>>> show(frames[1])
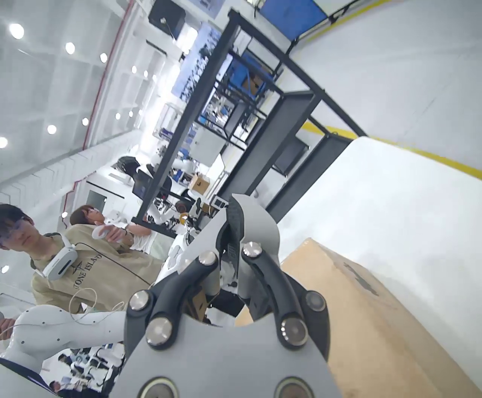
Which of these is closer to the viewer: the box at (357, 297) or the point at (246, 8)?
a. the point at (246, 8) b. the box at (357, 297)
b
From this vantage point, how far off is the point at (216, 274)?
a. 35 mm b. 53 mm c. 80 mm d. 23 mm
c
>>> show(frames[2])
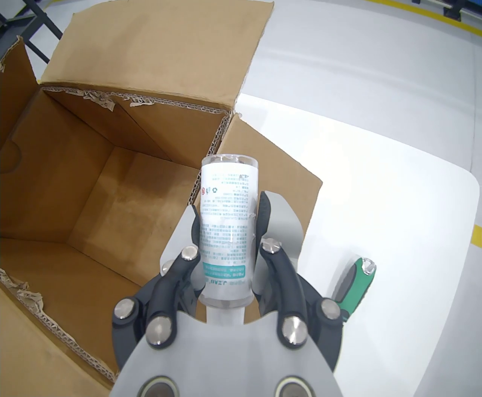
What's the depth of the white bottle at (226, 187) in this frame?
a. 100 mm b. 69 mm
a
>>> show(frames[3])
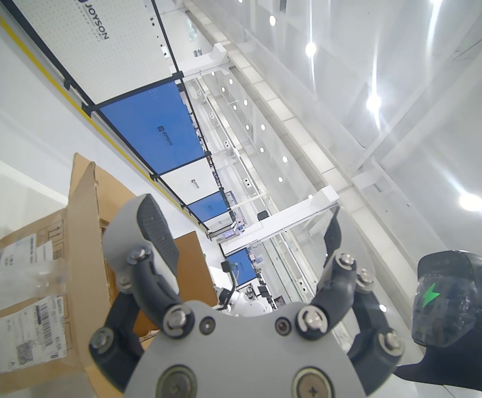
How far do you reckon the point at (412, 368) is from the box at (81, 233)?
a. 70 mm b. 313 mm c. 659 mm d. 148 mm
c
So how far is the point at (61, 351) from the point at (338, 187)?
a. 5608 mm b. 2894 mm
a
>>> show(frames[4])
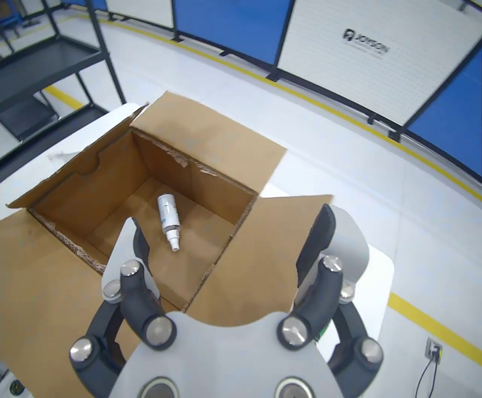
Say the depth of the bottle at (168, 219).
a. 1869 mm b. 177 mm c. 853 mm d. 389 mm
d
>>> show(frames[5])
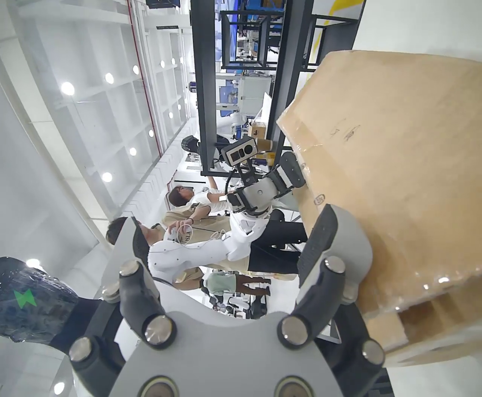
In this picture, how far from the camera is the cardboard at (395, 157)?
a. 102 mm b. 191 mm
a
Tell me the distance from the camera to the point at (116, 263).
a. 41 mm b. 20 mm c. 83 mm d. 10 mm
c
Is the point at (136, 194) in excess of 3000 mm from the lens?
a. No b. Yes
b
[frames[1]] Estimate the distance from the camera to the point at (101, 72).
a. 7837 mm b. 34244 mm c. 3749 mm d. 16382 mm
c
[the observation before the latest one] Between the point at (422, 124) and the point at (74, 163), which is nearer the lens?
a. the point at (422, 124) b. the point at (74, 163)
b
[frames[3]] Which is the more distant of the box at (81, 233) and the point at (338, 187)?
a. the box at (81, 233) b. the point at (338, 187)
b
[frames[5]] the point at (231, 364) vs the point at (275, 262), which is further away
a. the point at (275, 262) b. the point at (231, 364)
a
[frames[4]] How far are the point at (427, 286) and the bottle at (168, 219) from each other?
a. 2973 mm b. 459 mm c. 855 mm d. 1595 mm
d
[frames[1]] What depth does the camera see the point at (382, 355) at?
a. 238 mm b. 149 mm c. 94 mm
b
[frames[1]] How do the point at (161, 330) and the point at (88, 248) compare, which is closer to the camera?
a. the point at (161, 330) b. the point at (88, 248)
a
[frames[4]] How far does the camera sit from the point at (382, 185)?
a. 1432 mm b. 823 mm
a
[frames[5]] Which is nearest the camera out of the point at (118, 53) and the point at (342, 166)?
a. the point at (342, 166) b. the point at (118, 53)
a
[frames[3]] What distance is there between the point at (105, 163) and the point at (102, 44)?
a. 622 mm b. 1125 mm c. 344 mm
b
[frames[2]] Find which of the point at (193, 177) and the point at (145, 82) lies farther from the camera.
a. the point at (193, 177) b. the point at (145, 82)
a
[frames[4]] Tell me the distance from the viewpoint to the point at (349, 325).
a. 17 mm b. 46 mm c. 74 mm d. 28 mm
c
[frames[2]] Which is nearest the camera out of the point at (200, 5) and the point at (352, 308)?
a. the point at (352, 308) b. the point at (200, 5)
b
